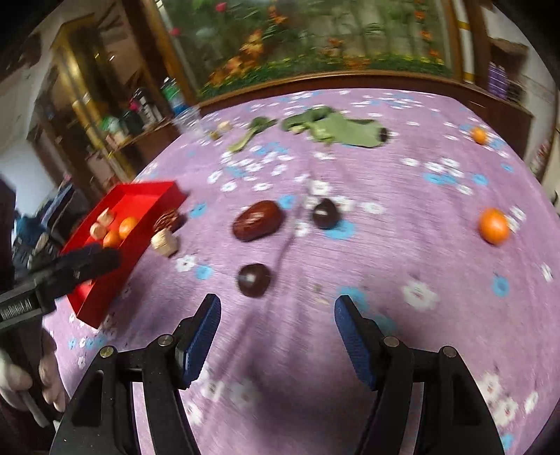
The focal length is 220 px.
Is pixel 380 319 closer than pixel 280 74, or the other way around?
pixel 380 319

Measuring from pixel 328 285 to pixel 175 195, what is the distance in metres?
0.247

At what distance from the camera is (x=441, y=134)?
0.254 meters

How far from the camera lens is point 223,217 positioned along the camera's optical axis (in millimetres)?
242

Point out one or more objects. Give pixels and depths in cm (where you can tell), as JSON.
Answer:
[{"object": "dark round fruit", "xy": [254, 280], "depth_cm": 15.6}, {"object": "red date", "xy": [257, 221], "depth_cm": 19.3}, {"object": "orange", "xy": [494, 226]}]

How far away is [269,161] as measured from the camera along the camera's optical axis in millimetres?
300

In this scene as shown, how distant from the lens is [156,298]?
0.192 metres

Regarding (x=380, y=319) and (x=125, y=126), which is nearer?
(x=380, y=319)

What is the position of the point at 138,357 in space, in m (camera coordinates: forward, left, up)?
(0.064, 0.056, -0.046)

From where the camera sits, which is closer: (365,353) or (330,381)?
(365,353)

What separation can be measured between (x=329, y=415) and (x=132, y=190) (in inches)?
18.62

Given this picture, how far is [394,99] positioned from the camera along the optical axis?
39.1 centimetres

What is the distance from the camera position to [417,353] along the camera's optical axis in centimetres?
6.5

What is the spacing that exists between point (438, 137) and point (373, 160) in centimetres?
16.1

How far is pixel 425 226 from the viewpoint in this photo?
16.2cm

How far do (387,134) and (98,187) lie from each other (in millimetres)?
4085

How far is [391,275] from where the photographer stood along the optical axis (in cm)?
14.6

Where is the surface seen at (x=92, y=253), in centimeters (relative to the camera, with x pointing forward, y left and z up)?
(10.4, 12.3, -0.8)
